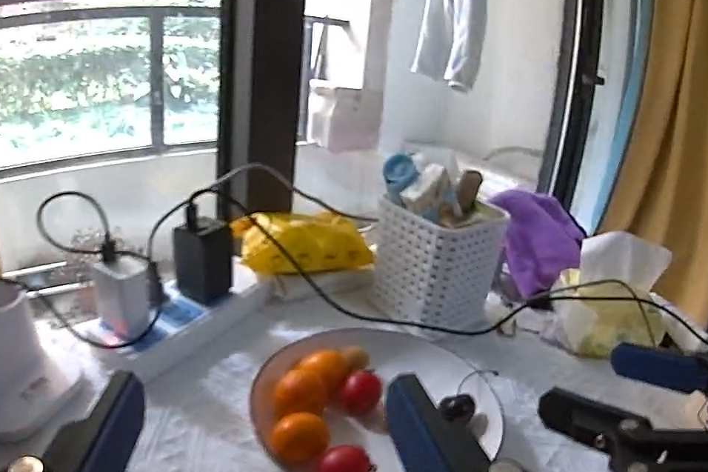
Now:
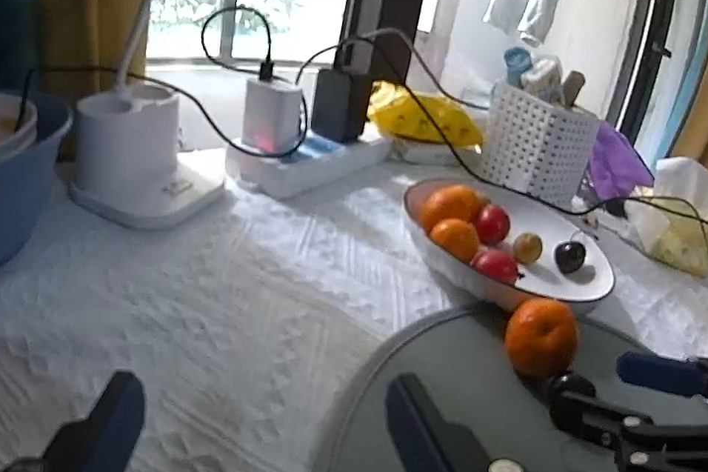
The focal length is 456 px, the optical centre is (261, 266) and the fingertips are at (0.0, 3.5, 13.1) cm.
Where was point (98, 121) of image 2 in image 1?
out of view
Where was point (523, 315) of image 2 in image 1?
out of view
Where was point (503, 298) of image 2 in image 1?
out of view
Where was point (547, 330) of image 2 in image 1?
out of view
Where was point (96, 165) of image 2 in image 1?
out of view
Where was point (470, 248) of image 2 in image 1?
[317, 445]
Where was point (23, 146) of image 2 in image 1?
out of view
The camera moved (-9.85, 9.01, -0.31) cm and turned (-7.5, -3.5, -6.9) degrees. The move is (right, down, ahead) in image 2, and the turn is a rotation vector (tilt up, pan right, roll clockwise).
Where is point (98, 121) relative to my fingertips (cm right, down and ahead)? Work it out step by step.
Match in image 1: out of view, so can't triangulate
Depth by eye ≈ 27.8 cm
Right of the camera ≈ -10.8 cm
Down from the camera ≈ -9.6 cm
From the fingertips = (right, down, depth) − fingertips = (-10.8, -9.6, 27.8) − (0.0, 3.5, 13.1) = (-10.8, -13.1, 14.7) cm
If I closed now, would that point be between the fingertips? no
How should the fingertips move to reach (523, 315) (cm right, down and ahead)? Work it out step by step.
Match in image 1: out of view, so can't triangulate
Depth by eye ≈ 21.3 cm
Right of the camera ≈ 14.0 cm
Down from the camera ≈ 2.6 cm
From the fingertips = (right, down, depth) − fingertips = (14.0, 2.6, 21.3) − (0.0, 3.5, 13.1) = (14.0, -0.9, 8.2) cm
If I closed now, would that point be between the fingertips? no
